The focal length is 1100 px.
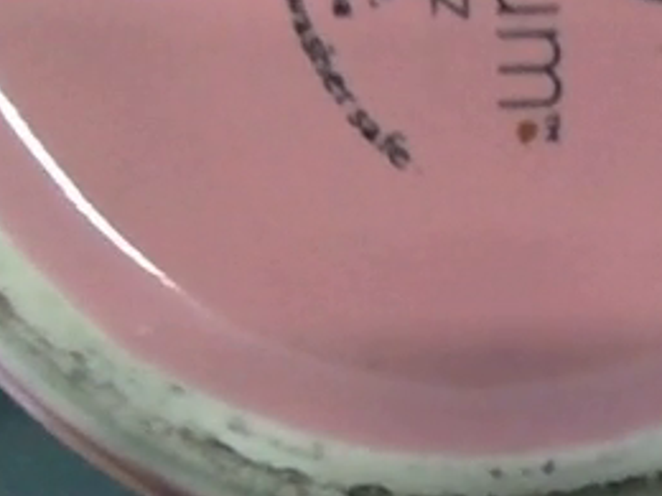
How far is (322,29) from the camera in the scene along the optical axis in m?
0.07

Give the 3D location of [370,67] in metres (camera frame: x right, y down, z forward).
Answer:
(0.003, -0.011, 0.070)

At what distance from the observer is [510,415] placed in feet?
0.23

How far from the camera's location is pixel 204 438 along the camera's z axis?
7.5 centimetres

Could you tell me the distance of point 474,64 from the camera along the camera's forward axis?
0.07 m

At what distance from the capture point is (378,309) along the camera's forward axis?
2.80 inches

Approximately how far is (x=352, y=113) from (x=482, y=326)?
1.6 centimetres

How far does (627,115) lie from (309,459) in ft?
0.10

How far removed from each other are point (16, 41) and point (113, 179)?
0.035ft

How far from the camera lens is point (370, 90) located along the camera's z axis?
0.230 ft

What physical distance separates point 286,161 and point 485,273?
0.047ft

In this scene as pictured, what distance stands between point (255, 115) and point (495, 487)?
28 millimetres

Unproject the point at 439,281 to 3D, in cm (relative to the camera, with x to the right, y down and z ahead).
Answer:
(0.7, 0.2, 7.0)

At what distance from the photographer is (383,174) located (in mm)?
70

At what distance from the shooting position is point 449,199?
0.227ft

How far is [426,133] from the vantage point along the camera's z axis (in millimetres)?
69

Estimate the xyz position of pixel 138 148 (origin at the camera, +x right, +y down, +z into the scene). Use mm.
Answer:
(-12, -6, 75)
